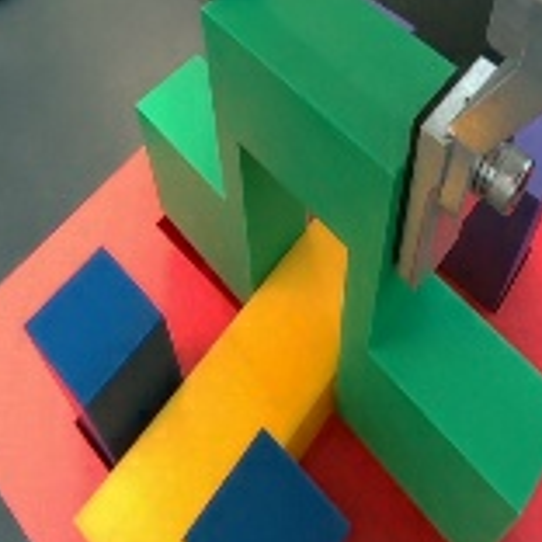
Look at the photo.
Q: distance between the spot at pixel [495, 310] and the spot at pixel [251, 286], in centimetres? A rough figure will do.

My estimate is 10 centimetres.

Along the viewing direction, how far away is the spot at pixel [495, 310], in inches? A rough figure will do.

It's about 9 inches away.

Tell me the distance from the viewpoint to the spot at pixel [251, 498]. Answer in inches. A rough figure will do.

Looks like 5 inches.

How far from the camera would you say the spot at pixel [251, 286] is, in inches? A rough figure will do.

Maybe 8 inches.

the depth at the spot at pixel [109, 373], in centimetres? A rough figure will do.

It's 16 centimetres away.

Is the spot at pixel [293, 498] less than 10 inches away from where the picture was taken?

yes

